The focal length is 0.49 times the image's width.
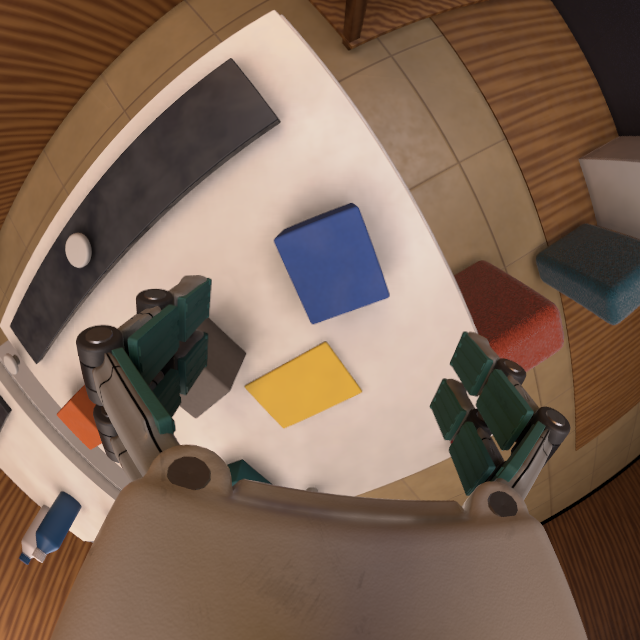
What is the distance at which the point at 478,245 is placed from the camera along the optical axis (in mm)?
1172

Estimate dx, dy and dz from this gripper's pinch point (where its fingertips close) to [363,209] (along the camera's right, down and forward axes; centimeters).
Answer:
(3.9, -12.8, 16.0)

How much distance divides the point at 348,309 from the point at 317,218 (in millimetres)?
89

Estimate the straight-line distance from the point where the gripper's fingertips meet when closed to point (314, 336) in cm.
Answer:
22.3

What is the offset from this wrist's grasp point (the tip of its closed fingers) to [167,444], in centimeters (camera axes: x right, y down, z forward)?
(-3.8, 1.2, -9.1)

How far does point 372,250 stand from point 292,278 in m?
0.076

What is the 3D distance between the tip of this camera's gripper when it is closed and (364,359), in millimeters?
242

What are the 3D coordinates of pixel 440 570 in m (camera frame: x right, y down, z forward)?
(0.019, 0.039, 0.035)

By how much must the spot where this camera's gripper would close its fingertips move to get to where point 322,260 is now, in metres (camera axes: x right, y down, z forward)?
(-0.004, -0.066, 0.124)

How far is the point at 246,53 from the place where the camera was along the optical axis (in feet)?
0.778

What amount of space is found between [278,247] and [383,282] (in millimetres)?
99

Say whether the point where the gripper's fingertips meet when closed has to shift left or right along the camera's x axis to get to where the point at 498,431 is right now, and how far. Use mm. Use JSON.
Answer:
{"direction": "right", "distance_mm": 60}

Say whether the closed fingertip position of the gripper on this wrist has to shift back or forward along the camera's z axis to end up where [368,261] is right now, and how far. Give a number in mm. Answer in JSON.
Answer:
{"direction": "forward", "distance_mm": 123}

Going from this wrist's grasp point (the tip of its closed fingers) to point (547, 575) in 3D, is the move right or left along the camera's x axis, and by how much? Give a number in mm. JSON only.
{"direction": "right", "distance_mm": 35}

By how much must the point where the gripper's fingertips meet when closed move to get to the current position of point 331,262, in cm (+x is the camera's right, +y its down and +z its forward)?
(0.4, -6.5, 12.4)

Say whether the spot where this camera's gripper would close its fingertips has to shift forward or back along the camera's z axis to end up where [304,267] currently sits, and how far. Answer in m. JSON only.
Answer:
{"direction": "forward", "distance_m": 0.127}

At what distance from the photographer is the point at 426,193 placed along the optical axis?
109.9 centimetres

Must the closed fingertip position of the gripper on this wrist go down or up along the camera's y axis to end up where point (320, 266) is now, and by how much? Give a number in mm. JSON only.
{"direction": "up", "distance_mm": 61}

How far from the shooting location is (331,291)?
0.931ft

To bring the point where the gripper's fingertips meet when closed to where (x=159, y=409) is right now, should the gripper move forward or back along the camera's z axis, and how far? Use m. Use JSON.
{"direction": "back", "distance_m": 0.089}
